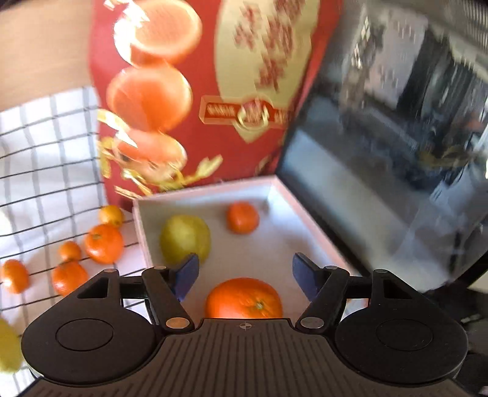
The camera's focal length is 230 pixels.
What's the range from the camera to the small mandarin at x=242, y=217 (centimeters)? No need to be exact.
approximately 30 cm
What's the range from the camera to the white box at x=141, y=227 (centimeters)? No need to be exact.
approximately 21 cm
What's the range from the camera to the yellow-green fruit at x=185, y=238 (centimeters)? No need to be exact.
approximately 23 cm
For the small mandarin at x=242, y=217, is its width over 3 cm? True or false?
true
